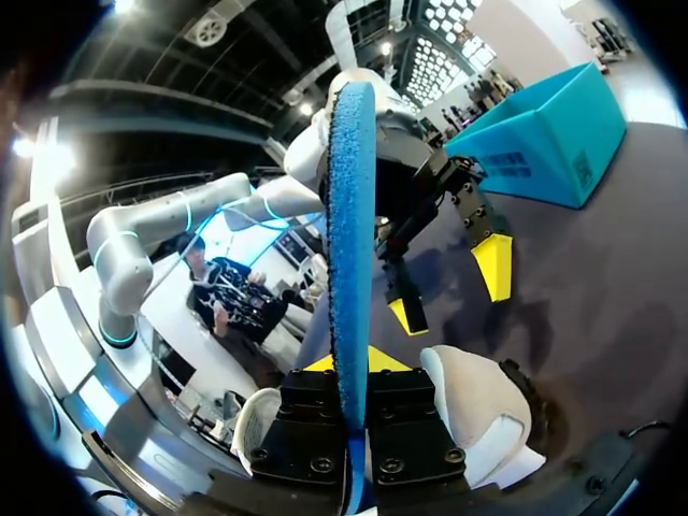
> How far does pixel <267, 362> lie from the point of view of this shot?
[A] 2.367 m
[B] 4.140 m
A
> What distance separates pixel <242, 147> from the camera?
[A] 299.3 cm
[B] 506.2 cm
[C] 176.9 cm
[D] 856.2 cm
B
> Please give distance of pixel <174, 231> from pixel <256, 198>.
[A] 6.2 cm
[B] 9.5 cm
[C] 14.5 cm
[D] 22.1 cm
D
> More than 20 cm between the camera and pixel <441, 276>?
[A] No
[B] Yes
B
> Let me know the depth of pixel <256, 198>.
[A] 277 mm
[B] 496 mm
B
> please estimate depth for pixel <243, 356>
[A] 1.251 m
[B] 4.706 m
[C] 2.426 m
C
